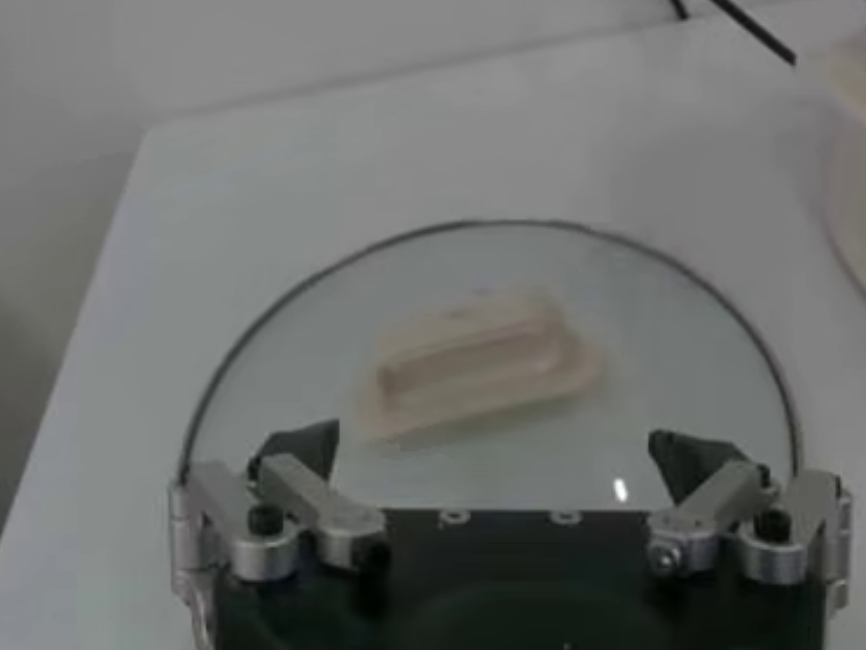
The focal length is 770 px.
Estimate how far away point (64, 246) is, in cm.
66.9
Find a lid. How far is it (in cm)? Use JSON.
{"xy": [541, 323], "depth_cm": 32.1}
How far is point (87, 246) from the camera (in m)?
0.671
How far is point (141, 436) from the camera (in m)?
0.380
